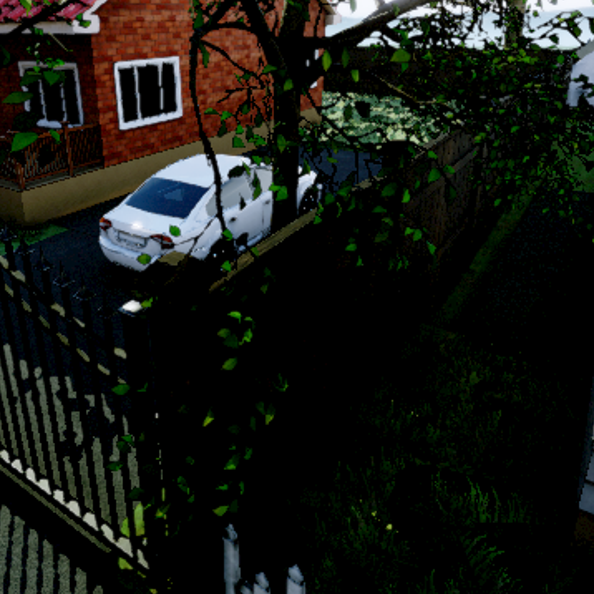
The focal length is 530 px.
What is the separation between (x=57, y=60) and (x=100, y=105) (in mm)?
4673

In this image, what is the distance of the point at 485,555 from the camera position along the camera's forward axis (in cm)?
435

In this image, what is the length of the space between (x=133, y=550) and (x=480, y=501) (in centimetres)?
262

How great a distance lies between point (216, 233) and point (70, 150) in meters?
4.48

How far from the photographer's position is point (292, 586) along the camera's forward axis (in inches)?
118

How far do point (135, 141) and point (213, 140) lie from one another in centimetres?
283

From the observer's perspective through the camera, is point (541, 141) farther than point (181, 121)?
No

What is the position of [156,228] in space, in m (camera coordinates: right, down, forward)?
(-1.93, -0.97, 6.98)

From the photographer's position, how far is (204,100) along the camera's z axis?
1270 cm

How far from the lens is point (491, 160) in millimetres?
3376

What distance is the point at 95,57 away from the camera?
9.50 m

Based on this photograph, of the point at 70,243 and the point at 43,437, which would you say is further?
the point at 70,243

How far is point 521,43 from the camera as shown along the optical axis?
8.72ft

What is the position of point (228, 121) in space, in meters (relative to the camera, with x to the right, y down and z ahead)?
(-1.92, -4.83, 13.77)

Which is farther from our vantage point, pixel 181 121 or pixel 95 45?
pixel 181 121

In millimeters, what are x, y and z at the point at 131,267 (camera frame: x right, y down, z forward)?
(-2369, -450, 7329)

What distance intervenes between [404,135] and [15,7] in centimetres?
1131

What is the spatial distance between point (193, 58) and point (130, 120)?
971 centimetres

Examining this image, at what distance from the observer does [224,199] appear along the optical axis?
338 inches

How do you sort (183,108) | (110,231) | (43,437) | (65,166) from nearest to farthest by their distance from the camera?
(43,437)
(110,231)
(65,166)
(183,108)

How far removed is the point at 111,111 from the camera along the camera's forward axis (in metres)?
10.3

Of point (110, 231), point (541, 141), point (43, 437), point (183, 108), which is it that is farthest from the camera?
point (183, 108)

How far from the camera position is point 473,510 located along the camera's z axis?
4.56 meters
